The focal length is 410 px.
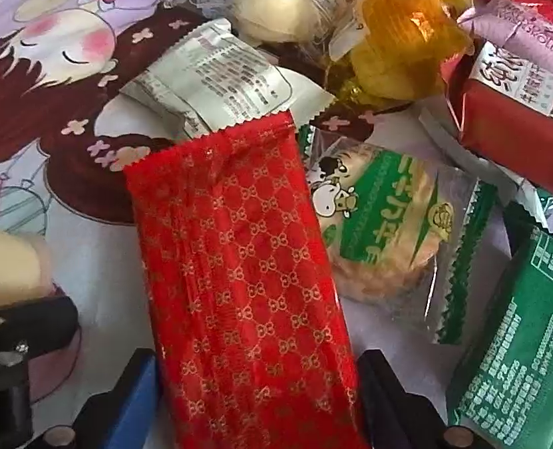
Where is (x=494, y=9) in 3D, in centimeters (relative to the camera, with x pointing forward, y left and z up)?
(16.6, -11.2, 11.0)

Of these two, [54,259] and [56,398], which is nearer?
[56,398]

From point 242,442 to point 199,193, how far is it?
0.242 ft

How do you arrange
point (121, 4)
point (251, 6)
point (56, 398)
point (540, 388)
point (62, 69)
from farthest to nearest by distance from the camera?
1. point (121, 4)
2. point (62, 69)
3. point (251, 6)
4. point (56, 398)
5. point (540, 388)

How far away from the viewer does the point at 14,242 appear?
134 millimetres

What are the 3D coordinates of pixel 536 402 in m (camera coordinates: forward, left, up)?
(0.086, -0.071, -0.046)

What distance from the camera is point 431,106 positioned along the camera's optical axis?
0.517 ft

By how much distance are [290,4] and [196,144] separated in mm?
99

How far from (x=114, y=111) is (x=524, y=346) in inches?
7.69

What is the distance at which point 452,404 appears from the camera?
0.330 ft

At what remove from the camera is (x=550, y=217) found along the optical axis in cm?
14.2

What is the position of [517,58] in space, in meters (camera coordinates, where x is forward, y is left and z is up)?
(0.127, -0.092, 0.064)

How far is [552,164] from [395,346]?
78 millimetres

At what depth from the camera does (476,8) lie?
171 mm

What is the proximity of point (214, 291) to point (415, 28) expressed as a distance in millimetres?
124

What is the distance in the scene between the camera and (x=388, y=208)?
0.127 meters

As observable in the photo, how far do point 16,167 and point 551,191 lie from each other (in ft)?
0.739

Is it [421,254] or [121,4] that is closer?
[421,254]

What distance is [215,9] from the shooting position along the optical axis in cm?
19.4

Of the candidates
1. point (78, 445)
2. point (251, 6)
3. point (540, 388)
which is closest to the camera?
point (78, 445)

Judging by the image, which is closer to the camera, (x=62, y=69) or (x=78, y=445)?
(x=78, y=445)

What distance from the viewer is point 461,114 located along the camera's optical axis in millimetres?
121

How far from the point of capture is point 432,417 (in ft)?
0.261
